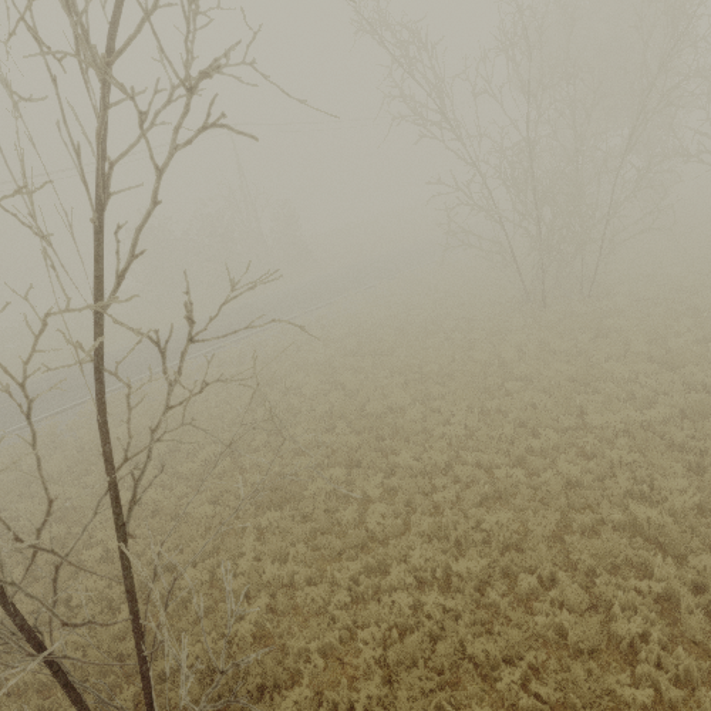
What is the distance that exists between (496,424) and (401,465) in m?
2.73

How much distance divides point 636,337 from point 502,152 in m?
8.38

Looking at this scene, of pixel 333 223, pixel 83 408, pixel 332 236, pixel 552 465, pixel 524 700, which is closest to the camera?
pixel 524 700

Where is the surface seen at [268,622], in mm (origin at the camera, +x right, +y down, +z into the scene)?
(-1495, 4562, 7790)

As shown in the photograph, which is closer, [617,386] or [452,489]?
[452,489]

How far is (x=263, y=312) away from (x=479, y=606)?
73.6ft

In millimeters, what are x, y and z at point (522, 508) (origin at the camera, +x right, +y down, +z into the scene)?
(3470, 3173, 9434)

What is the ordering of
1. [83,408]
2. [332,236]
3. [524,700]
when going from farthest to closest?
[332,236] → [83,408] → [524,700]

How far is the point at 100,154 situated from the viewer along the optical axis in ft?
15.0

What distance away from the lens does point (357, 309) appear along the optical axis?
24.9m

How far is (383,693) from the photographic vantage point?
6.40 meters

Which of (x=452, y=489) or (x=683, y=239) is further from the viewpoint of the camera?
(x=683, y=239)

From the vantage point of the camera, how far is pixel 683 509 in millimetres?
8098

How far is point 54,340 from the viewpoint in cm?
3270

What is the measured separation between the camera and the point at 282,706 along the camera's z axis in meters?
6.15

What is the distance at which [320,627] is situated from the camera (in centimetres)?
756

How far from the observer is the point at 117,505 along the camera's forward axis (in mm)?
5106

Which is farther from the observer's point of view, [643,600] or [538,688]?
[643,600]

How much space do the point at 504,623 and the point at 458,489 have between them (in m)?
3.38

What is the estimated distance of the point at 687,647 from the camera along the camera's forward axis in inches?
254

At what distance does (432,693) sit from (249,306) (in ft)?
85.2

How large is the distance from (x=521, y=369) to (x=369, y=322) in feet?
29.1
